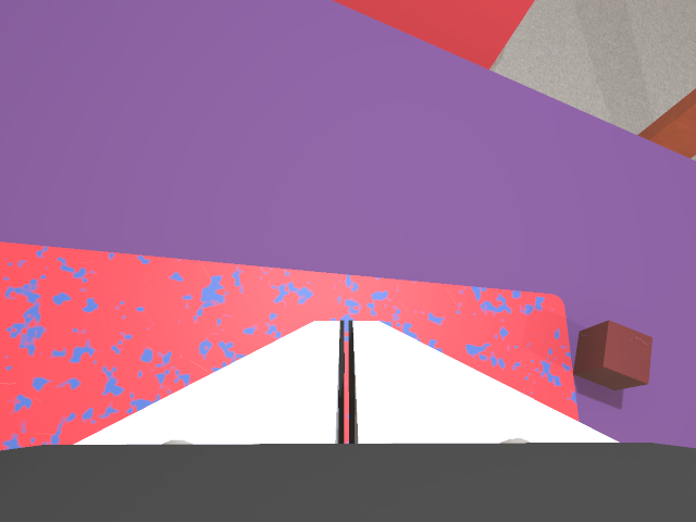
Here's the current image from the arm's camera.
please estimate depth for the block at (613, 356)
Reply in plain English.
Somewhere near 34.3 centimetres.
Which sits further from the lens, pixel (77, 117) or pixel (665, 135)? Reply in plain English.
Probably pixel (665, 135).
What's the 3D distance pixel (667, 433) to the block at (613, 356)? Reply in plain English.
8.0 centimetres
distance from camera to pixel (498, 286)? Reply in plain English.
Roughly 38.1 centimetres.
